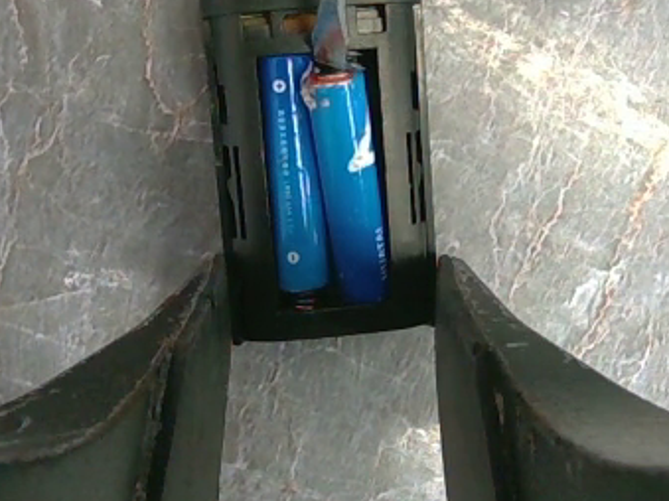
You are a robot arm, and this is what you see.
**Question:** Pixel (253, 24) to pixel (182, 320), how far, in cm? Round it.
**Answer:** 5 cm.

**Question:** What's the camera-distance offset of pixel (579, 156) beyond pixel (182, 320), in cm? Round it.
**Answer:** 4 cm.

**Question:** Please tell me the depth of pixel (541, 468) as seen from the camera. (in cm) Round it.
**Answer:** 7 cm.

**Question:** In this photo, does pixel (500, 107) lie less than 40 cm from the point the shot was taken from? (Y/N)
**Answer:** Y.

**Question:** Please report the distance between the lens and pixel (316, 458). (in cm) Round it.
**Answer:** 16 cm.

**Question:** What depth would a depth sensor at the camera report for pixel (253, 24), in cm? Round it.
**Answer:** 13 cm.

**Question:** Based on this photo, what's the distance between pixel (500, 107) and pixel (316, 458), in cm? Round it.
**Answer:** 8 cm.

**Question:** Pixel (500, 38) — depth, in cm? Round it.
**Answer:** 15 cm.

